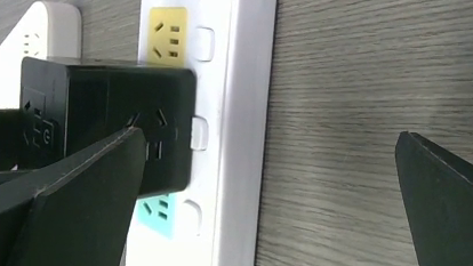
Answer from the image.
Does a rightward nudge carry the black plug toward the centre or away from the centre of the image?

toward the centre

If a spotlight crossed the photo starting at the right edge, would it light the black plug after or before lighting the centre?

after

